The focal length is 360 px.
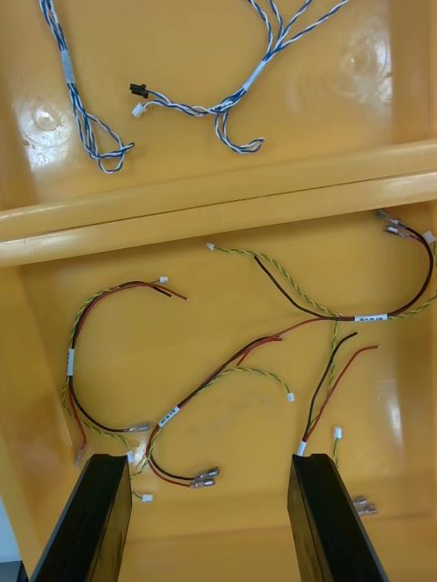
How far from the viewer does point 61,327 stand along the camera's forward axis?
279 mm

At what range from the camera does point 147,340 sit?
27.9 centimetres

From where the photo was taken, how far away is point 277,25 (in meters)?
0.222

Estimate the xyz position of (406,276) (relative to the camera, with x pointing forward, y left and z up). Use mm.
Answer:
(260, -143, 10)

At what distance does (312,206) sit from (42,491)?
0.271 meters

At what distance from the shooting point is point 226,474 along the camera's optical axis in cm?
30.6

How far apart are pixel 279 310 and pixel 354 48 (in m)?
0.178

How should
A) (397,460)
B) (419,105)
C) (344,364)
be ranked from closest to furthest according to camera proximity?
(419,105) < (344,364) < (397,460)

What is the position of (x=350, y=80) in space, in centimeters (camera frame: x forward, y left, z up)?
(22.9, -9.0, 13.5)

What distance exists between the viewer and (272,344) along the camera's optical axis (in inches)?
10.86

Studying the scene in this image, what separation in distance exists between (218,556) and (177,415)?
132 millimetres

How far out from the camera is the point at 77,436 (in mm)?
302

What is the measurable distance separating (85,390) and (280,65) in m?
0.277

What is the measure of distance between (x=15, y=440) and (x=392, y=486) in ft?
0.994

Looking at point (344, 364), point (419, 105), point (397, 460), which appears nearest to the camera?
point (419, 105)

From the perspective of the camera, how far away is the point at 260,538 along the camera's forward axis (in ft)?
1.029

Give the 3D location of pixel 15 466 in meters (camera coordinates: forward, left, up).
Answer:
(0.238, 0.130, -0.118)

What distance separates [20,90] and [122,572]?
1.258 ft

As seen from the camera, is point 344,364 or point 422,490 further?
point 422,490

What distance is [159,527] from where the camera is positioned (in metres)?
0.323

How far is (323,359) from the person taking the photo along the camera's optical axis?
27.8 centimetres

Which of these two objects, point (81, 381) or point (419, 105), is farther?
point (81, 381)
